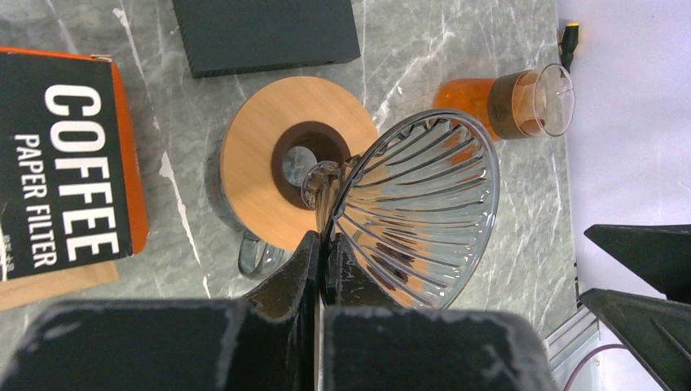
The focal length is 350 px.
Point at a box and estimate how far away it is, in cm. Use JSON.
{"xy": [72, 211], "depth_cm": 22.0}
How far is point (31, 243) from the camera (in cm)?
20.7
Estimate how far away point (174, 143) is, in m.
0.294
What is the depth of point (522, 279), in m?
0.560
